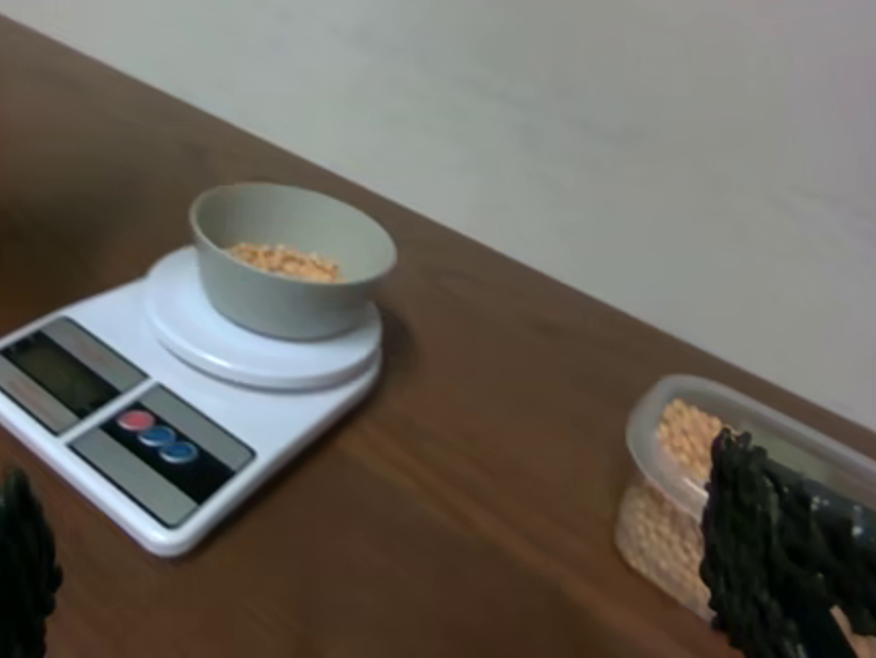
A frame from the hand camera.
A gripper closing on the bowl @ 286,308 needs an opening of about 9.9 centimetres.
